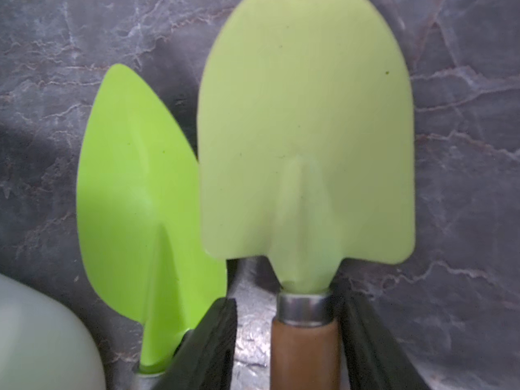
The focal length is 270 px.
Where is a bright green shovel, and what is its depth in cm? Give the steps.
Location: (305, 104)
Endpoints: (201, 190), (413, 184)
Size in pixels = sqrt((413 - 201)^2 + (190 - 184)^2) = 212 px
Real size: about 7.5 cm
Distance = focal length * real size / size in pixels = 270 * 7.5 / 212 = 9.6 cm
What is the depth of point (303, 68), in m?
0.097
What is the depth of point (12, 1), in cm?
14.6
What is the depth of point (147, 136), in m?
0.108
